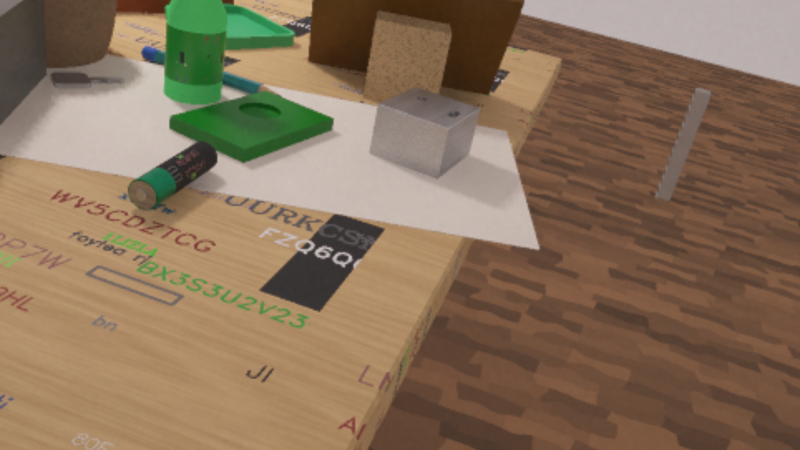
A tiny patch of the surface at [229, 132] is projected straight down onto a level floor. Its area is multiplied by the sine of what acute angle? 89 deg
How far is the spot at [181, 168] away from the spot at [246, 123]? 0.099m
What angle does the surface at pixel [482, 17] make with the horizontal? 60 deg
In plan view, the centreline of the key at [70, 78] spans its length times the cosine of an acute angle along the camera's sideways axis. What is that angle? 31 deg
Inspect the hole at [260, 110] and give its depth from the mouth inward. 0.004m
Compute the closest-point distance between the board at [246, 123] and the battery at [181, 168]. 0.024m
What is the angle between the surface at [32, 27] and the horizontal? 90 deg
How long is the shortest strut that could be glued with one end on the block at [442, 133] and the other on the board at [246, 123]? 0.041m
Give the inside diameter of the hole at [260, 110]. 0.031m
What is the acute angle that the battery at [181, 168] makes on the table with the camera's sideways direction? 74 deg
